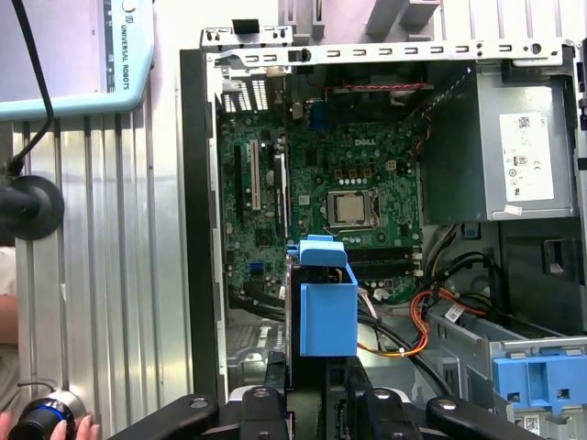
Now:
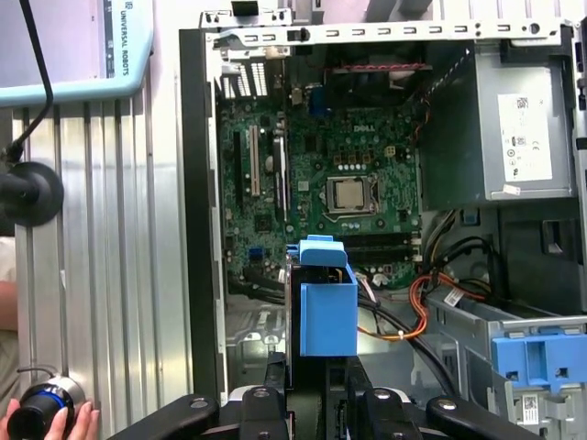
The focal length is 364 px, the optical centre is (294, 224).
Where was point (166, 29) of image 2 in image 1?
[166, 42]
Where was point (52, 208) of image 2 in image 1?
[52, 222]
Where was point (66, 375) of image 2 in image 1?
[66, 389]
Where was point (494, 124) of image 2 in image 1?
[496, 143]
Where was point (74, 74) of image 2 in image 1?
[75, 88]
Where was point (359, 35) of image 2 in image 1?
[360, 55]
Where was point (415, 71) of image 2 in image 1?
[416, 90]
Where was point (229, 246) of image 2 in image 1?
[230, 260]
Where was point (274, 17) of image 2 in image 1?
[275, 35]
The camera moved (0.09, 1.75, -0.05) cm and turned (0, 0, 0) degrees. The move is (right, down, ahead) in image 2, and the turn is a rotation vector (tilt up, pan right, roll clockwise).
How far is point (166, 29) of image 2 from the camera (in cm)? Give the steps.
Match in image 1: (166, 42)
Lens distortion: small
With the camera's turn undone = (166, 42) rotated by (0, 0, 0) degrees = (166, 42)
Parallax in y = 42 - 29 = 13 px
Pixels from centre = 42 - 224 = -182 px
Depth = (focal length * move down - pixels from centre * move ahead) / parallax = (364 * 1.75 - (-182) * (-0.05)) / 13 = (637 - 9.1) / 13 = 627.9 / 13 = 48.3 cm
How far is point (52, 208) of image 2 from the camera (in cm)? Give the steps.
Match in image 1: (52, 222)
Lens distortion: small
With the camera's turn undone = (52, 222) rotated by (0, 0, 0) degrees = (52, 222)
Parallax in y = 222 - 208 = 14 px
Pixels from centre = 222 - 224 = -2 px
Depth = (focal length * move down - pixels from centre * move ahead) / parallax = (364 * 1.75 - (-2) * (-0.05)) / 14 = (637 - 0.1) / 14 = 636.9 / 14 = 45.5 cm
